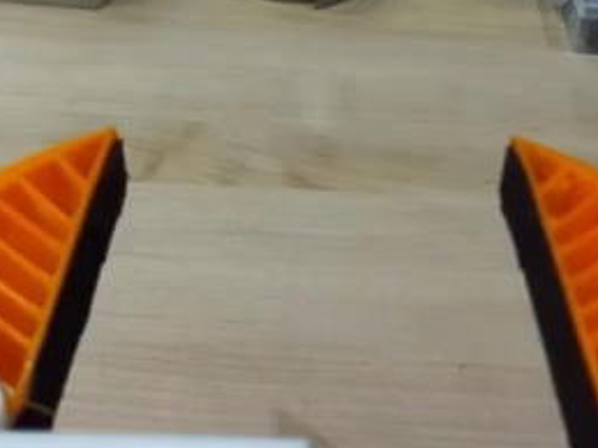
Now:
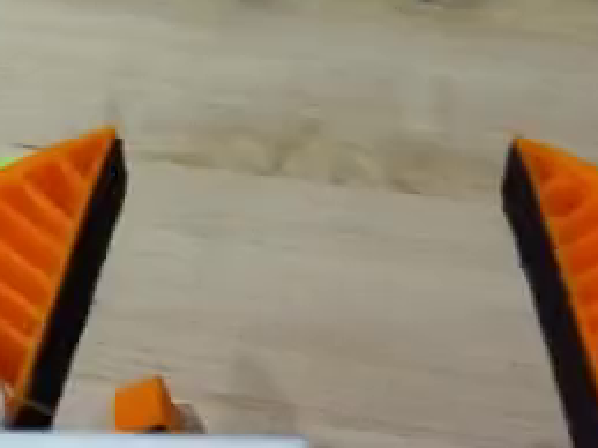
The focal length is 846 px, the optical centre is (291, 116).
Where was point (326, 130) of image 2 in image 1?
[211, 132]
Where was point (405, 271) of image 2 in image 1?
[316, 272]
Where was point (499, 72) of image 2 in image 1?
[406, 69]
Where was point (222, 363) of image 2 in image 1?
[79, 399]
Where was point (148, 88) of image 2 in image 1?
out of view
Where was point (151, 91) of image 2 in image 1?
out of view
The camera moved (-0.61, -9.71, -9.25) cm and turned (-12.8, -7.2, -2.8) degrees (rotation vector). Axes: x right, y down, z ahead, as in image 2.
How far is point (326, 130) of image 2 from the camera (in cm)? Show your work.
Same point in image 1: (211, 132)
Lens distortion: small
With the camera's turn undone = (211, 132) rotated by (12.8, 7.2, 2.8) degrees = (321, -61)
Parallax in y = -61 - 130 = -191 px
Pixels from centre = -61 - 116 = -177 px
Depth = (focal length × move down - pixels from centre × move ahead) / parallax = (846 × (-9.71) - (-177) × (-9.25)) / (-191) = (-8214.66 - 1637.25) / (-191) = -9851.91 / (-191) = 51.6 cm
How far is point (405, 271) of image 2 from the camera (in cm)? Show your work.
Same point in image 1: (316, 272)
Lens distortion: small
With the camera's turn undone = (316, 272) rotated by (12.8, 7.2, 2.8) degrees = (419, 85)
Parallax in y = 85 - 271 = -186 px
Pixels from centre = 85 - 116 = -31 px
Depth = (focal length × move down - pixels from centre × move ahead) / parallax = (846 × (-9.71) - (-31) × (-9.25)) / (-186) = (-8214.66 - 286.75) / (-186) = -8501.41 / (-186) = 45.7 cm
